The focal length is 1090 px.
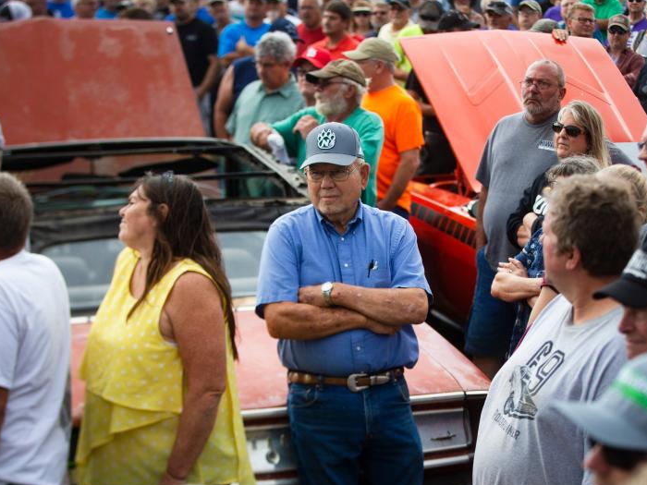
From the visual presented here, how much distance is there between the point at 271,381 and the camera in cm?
452

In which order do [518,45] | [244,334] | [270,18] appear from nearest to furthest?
[244,334] → [518,45] → [270,18]

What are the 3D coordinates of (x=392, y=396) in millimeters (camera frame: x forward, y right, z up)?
(4090, 259, -580)

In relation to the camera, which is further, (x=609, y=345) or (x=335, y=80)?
(x=335, y=80)

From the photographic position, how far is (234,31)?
473 inches

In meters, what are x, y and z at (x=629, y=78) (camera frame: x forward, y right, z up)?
(7.30, 2.06, 1.10)

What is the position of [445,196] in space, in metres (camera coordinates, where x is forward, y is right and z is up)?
(7.63, 0.86, 0.32)

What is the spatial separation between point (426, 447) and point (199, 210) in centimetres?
140

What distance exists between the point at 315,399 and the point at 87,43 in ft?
18.7

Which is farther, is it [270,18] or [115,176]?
[270,18]

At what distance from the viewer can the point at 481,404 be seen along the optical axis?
4526 millimetres

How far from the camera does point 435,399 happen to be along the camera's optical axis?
446 centimetres

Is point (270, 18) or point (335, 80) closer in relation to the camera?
point (335, 80)

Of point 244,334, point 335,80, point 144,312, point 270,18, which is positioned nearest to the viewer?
point 144,312

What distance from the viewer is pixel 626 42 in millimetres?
7590

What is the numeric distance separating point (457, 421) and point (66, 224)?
2.19 metres

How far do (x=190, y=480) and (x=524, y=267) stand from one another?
5.20 feet

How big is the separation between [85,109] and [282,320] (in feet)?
17.0

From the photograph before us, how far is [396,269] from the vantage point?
417cm

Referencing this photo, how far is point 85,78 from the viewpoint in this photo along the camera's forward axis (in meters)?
8.83

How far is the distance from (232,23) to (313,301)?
923 centimetres

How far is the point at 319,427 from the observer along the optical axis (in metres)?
4.07

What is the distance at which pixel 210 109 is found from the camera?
477 inches
